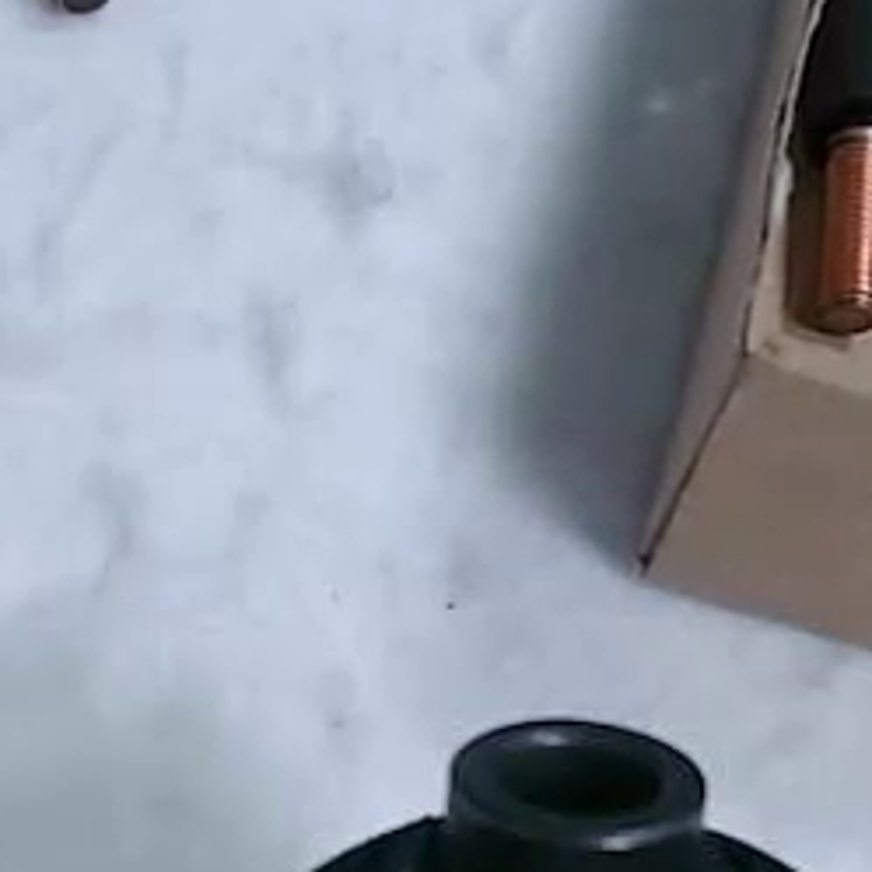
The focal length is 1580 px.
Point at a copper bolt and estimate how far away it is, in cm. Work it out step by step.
Position in the image: (852, 225)
Edge pixels: (844, 335), (865, 126)
Span in pixels = sqrt((865 - 844)^2 + (335 - 126)^2) = 210 px
Real span ≈ 3.1 cm
Depth = focal length * real span / span in pixels = 1580 * 3.1 / 210 = 23.3 cm
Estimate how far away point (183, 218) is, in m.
0.216
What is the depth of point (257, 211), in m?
0.219
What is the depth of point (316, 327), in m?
0.213
